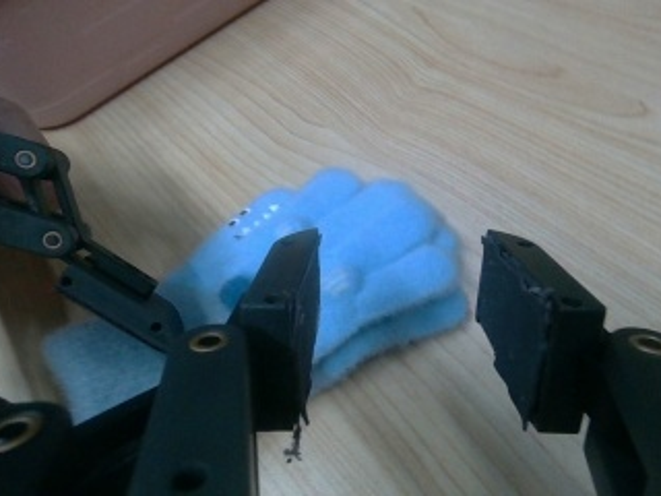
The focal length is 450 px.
How far into the scene is the bin @ (75, 50), counting from the camera? A rough figure will do.
=> Roughly 10 in.
Quick one: depth of the glove @ (364, 257)? A rough figure will do.
=> About 6 in.
Which sits in front relative to the camera, the point at (106, 280) or the point at (199, 98)?
=> the point at (106, 280)
What is the depth value of the point at (133, 23)? A rough figure will do.
=> 10 in, roughly.
